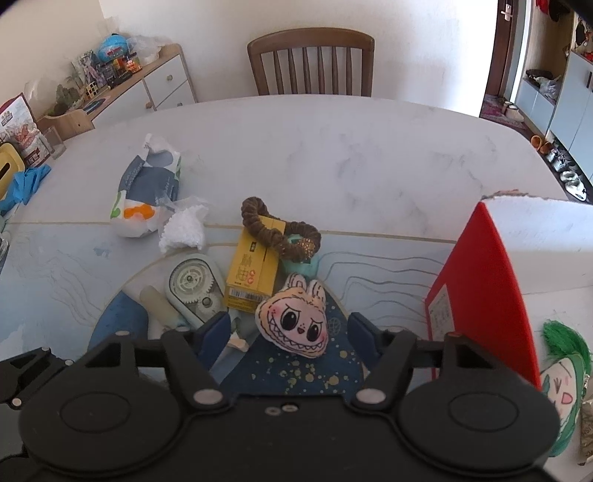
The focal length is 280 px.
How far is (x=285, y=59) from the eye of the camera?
0.847 meters

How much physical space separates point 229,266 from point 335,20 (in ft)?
3.330

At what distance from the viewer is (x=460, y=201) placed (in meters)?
0.249

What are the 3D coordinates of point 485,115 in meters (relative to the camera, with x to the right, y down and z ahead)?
(1.674, -1.194, 1.714)

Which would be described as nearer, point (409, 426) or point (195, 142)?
point (409, 426)

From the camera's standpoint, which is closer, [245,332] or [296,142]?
[245,332]

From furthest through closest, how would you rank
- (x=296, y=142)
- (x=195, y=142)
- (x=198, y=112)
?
(x=198, y=112)
(x=195, y=142)
(x=296, y=142)

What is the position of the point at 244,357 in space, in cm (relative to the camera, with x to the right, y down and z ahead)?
(-3.4, 7.5, 18.9)

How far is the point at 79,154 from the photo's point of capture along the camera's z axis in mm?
454

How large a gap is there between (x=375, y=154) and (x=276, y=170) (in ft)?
0.392

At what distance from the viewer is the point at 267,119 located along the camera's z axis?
37.8 cm

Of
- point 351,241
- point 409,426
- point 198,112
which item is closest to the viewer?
point 409,426

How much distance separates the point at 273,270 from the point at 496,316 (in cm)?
14.0

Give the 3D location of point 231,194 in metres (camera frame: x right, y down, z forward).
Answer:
(-0.064, -0.065, 0.290)

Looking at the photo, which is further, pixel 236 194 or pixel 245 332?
pixel 236 194

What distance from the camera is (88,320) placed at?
0.716 feet

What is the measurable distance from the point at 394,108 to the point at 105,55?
113.4cm

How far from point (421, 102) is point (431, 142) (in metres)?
0.879

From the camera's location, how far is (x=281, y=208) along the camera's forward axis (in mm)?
268

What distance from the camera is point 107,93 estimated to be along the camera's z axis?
2.122ft

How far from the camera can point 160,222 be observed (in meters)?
0.264

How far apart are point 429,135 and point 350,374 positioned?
0.322 m

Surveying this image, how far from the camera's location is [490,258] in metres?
0.101
